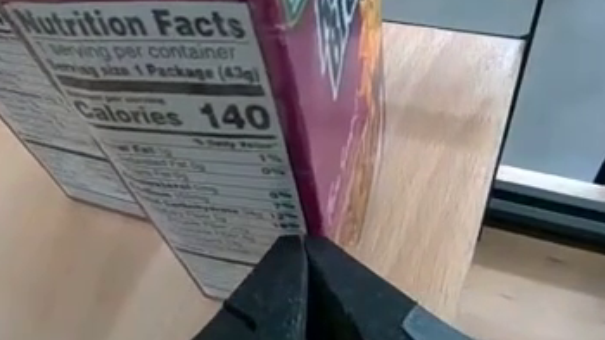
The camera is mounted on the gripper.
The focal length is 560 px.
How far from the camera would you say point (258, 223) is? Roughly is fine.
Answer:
Approx. 11 cm
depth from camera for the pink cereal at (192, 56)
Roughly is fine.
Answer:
Approx. 8 cm
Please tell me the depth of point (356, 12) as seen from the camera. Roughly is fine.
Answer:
Approx. 12 cm
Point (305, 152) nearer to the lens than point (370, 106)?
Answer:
Yes
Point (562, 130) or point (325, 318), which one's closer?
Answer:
Point (325, 318)
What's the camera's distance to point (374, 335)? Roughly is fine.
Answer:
Approx. 7 cm
